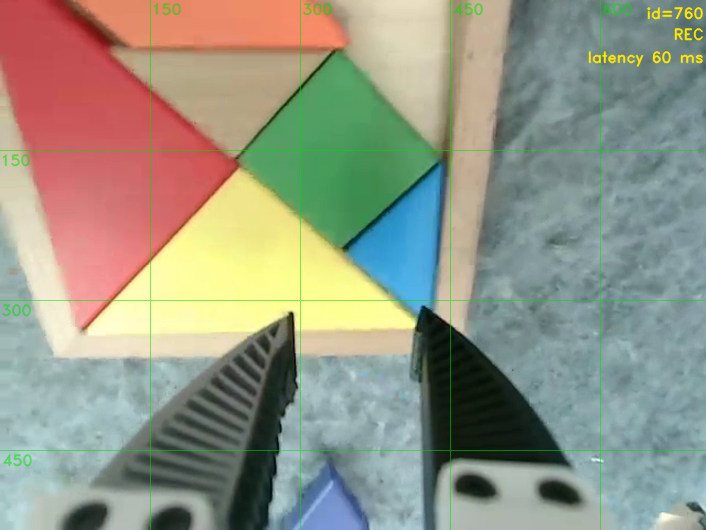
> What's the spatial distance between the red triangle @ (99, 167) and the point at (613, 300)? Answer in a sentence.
Measured in 3D, the distance from the red triangle @ (99, 167) to the point at (613, 300) is 15.2 centimeters.
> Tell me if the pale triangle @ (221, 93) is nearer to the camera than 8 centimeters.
No
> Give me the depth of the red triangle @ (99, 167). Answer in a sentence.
The red triangle @ (99, 167) is at a depth of 11.7 centimeters.
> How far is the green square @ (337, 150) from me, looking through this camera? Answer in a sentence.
Seen from the camera, the green square @ (337, 150) lies at a depth of 11.8 centimeters.
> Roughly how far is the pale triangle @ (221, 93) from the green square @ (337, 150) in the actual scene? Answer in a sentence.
The segment joining the pale triangle @ (221, 93) and the green square @ (337, 150) has a length of 2.9 centimeters.
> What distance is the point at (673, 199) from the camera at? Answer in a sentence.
Looking through the camera, the point at (673, 199) is about 13.7 centimeters away.
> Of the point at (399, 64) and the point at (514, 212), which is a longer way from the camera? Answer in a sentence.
Depth comparison of the point at (399, 64) and the point at (514, 212): the farther is the point at (514, 212).
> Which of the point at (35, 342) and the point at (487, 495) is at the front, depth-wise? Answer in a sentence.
Between the point at (487, 495) and the point at (35, 342), the nearer to the camera turns out to be the point at (487, 495).
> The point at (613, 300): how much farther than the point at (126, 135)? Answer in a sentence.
The point at (613, 300) is farther from the camera than the point at (126, 135) by 4.5 centimeters.
